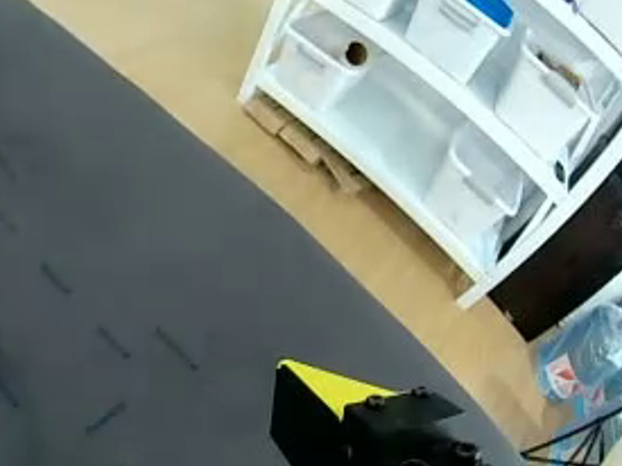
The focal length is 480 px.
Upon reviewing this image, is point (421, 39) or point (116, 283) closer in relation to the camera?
point (116, 283)

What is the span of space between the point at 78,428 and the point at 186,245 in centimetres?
17.8

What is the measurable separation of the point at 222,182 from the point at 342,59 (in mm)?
1115

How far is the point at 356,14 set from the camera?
1.330 m

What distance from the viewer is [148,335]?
0.332 m

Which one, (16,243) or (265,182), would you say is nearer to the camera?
(16,243)

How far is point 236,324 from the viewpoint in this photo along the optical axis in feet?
1.225

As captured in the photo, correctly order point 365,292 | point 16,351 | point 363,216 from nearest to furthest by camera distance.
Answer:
point 16,351 → point 365,292 → point 363,216

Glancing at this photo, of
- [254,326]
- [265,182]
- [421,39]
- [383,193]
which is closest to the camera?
[254,326]

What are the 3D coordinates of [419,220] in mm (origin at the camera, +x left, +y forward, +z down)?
(-366, 1565, -36)

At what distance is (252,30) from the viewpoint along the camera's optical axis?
2102 millimetres

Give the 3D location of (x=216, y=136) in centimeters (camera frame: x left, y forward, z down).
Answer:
(31.3, 156.7, -32.3)

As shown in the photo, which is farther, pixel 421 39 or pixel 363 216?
pixel 363 216

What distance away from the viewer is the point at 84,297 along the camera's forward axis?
0.323 metres

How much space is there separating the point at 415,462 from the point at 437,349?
1500 mm

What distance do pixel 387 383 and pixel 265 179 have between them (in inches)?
47.24

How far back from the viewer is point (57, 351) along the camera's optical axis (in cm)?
29.0

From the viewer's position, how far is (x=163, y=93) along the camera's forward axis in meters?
1.584

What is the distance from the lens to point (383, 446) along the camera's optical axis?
77 mm

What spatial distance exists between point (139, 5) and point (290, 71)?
0.851 meters

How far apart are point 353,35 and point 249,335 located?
1366mm

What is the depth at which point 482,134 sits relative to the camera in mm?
1613

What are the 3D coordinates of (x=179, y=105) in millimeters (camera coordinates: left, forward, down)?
(444, 1581, -447)
